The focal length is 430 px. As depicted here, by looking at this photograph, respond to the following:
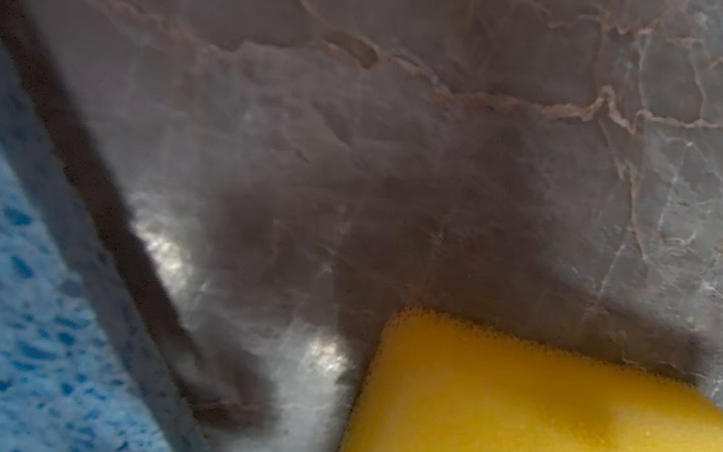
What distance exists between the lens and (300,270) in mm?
102

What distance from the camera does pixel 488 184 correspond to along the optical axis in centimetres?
10.0

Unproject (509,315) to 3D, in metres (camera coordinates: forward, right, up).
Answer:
(0.110, 0.040, -0.023)

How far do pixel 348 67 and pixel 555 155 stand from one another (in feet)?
0.169

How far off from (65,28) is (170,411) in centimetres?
7.1

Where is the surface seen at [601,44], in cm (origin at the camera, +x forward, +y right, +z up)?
(9.2, 5.5, 3.9)

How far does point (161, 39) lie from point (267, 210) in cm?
3.4

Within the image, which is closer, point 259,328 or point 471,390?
point 471,390

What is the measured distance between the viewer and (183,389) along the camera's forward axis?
0.356 feet

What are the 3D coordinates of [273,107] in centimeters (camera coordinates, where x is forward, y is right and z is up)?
(9.3, -1.6, 2.2)

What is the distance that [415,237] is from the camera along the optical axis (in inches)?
4.02

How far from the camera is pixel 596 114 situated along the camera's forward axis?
9.6 centimetres

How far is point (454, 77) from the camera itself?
93 mm

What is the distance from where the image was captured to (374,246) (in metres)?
0.102

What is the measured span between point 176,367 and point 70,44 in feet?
0.206

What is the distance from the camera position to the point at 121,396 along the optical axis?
0.301 feet

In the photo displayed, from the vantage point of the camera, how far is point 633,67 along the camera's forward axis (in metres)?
0.094

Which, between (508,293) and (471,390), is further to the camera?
(508,293)

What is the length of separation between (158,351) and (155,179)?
0.036 metres

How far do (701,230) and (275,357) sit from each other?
12.0cm

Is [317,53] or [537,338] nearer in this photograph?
[317,53]
